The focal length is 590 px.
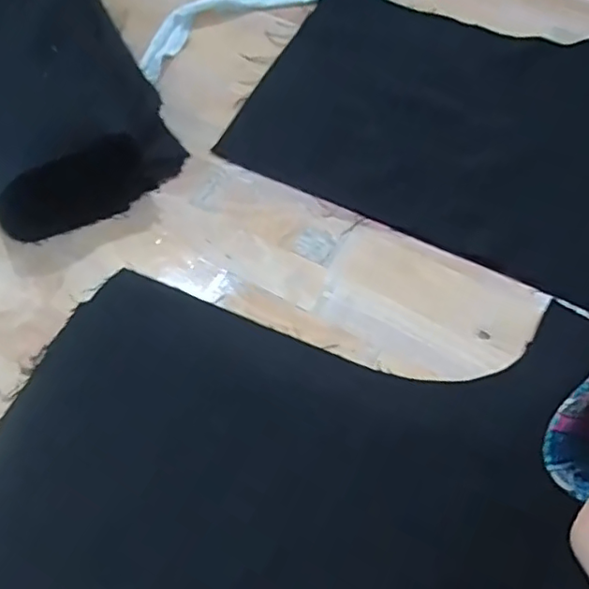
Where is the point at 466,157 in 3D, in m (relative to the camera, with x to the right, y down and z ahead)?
(0.166, -0.132, 0.574)

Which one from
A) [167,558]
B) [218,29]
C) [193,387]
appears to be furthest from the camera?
[218,29]

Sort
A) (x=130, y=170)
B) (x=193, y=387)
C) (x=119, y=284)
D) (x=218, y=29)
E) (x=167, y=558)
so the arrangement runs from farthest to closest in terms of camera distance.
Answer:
1. (x=218, y=29)
2. (x=130, y=170)
3. (x=119, y=284)
4. (x=193, y=387)
5. (x=167, y=558)

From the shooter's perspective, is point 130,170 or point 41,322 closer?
point 41,322

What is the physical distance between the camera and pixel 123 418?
41.0 cm

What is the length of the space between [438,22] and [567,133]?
233 mm

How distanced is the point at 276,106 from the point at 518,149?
0.248 meters

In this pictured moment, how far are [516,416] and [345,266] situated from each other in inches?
7.00

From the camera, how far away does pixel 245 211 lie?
0.539 meters

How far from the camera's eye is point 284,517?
393 millimetres

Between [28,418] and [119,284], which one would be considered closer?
[28,418]

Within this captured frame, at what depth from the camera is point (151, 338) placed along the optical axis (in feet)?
1.474

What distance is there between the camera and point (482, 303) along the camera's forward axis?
488 millimetres

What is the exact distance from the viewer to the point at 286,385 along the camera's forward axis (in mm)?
437

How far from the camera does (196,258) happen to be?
0.509 m

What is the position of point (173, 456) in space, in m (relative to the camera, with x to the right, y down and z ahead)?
(-0.083, 0.110, 0.402)

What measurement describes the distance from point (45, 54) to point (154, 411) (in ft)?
1.114

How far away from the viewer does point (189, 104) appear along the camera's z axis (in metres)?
0.619

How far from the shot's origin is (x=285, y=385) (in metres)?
0.437

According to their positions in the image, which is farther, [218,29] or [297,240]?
[218,29]

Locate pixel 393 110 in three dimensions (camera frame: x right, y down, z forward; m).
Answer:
(0.098, -0.182, 0.584)

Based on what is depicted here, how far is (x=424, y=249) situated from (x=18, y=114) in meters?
0.365

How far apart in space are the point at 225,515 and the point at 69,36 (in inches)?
18.03
